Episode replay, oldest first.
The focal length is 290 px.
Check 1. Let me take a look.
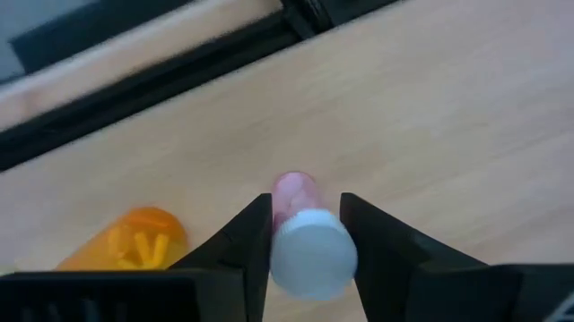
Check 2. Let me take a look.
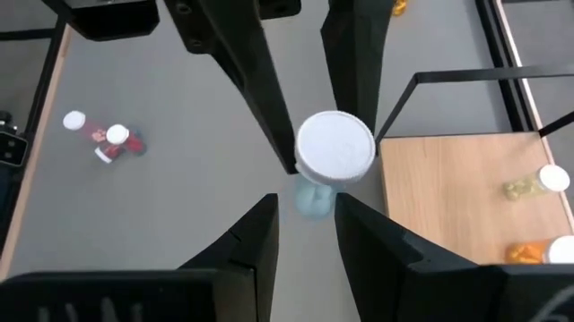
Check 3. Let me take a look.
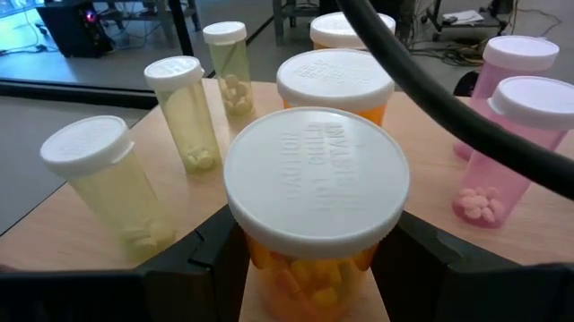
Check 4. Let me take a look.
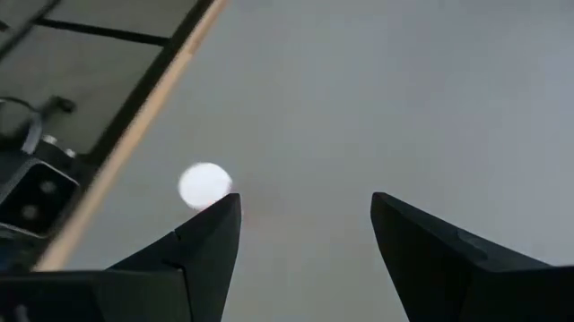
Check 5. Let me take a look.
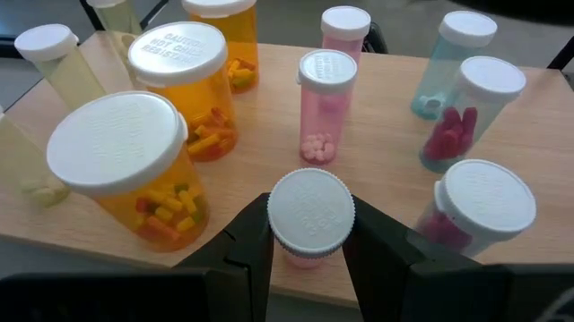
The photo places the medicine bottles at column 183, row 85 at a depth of 129 mm.
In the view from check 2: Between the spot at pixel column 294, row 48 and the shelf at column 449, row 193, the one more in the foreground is the shelf at column 449, row 193.
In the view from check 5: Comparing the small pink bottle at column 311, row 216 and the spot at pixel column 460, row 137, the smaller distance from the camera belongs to the small pink bottle at column 311, row 216.
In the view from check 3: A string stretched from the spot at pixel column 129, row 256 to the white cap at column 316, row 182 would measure 108 mm.
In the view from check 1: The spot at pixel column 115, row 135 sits 133 mm from the camera.
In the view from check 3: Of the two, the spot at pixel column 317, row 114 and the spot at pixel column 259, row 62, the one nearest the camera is the spot at pixel column 317, row 114.
